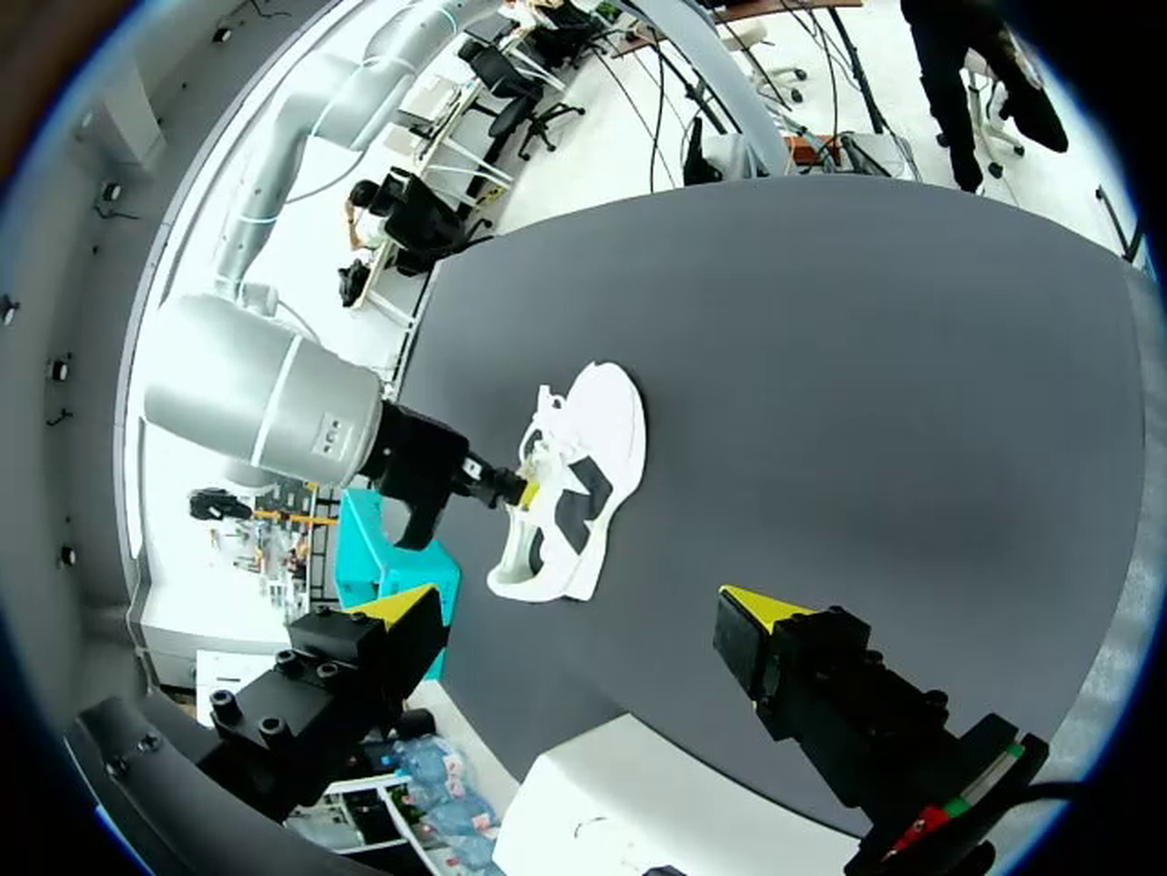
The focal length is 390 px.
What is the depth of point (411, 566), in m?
0.603
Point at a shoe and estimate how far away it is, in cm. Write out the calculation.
Location: (580, 448)
Edges: (546, 600), (605, 363)
Apparent size = √((605 − 546)² + (600 − 363)²) = 244 px
True size ≈ 29.2 cm
Distance from the camera = focal length × true size ÷ apparent size = 390 × 29.2 ÷ 244 = 46.7 cm
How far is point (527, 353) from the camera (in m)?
0.623
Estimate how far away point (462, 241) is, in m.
2.402
